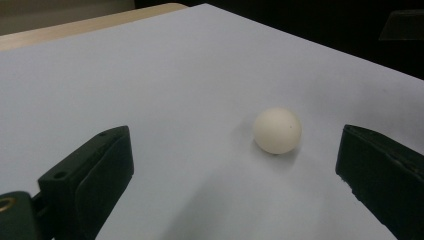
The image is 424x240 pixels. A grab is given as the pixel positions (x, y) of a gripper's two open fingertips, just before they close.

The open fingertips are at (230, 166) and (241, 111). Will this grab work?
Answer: No

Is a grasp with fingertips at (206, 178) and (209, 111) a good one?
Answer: No

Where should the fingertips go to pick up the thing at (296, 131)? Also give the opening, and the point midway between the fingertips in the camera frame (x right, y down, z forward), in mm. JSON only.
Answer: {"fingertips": [[235, 138], [304, 141]], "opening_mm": 64, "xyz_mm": [52, 18, 194]}

